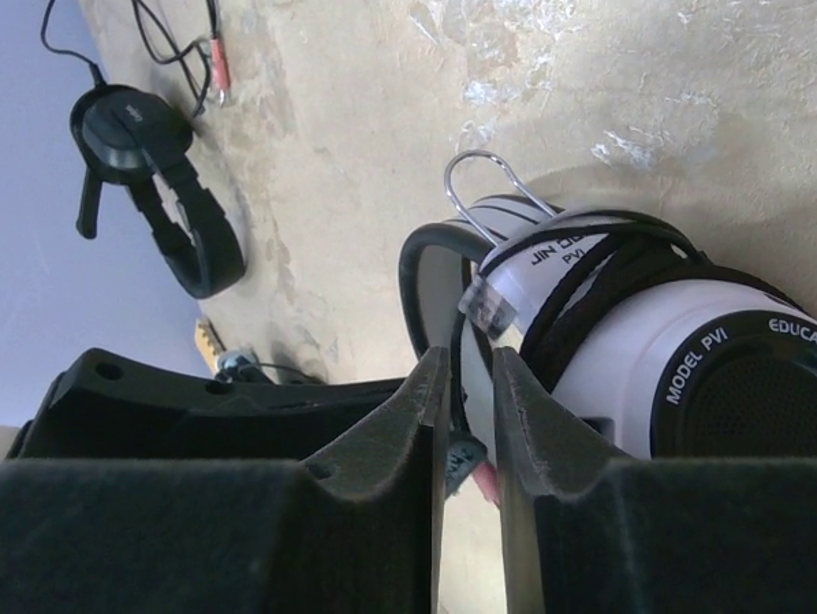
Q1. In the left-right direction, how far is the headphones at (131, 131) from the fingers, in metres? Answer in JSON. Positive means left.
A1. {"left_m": 0.264}

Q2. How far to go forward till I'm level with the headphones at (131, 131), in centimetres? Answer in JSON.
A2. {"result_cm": 29.8}

